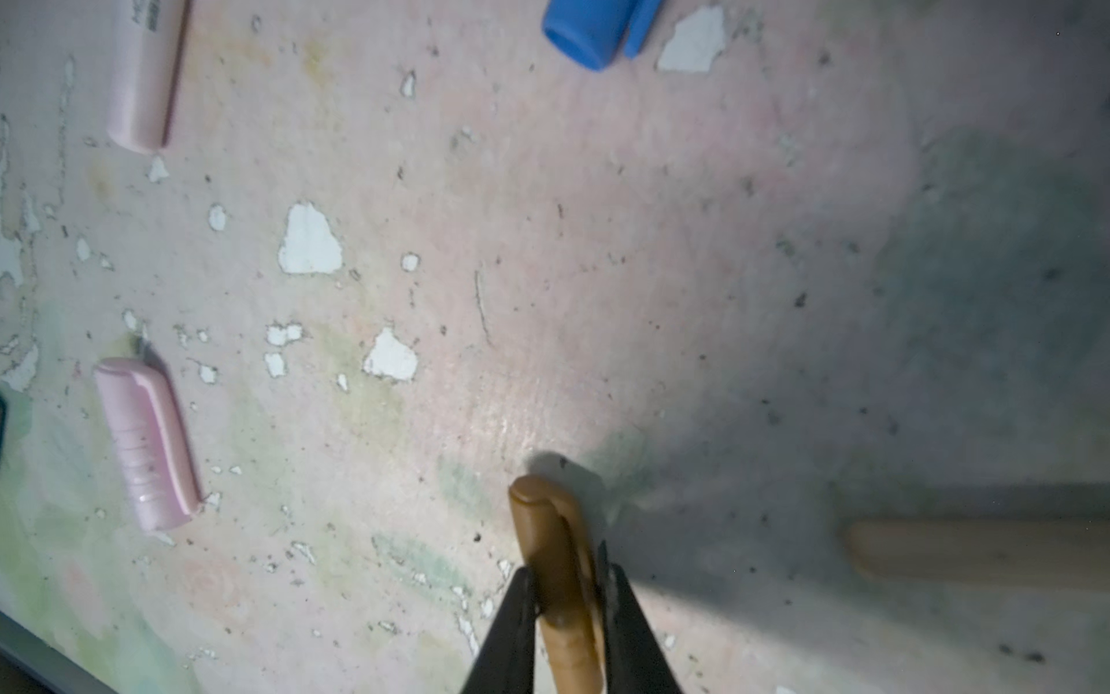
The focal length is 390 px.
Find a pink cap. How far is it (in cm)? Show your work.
Location: (136, 398)
Endpoints: (124, 359), (175, 527)
Size in the image = sqrt((175 - 124)^2 + (527 - 359)^2) = 176 px
Real size ≈ 5.7 cm
Depth = focal length * real size / size in the image = 390 * 5.7 / 176 = 12.6 cm
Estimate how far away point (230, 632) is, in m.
0.160
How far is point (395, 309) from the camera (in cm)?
10.1
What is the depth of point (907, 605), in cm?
8.4
